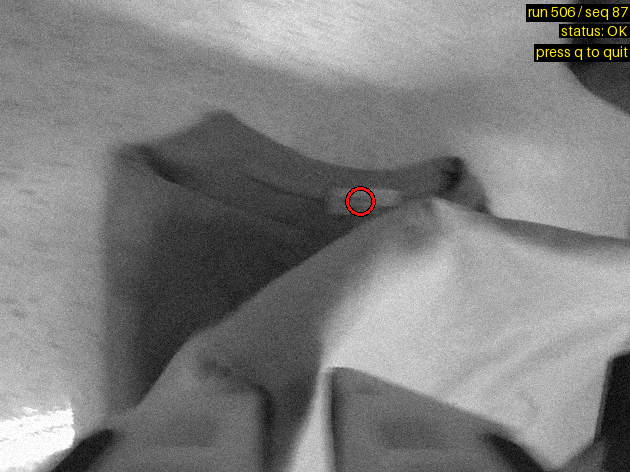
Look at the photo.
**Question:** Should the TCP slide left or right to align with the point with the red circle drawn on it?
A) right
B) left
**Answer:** A

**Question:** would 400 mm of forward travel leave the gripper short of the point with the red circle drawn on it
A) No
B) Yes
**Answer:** A

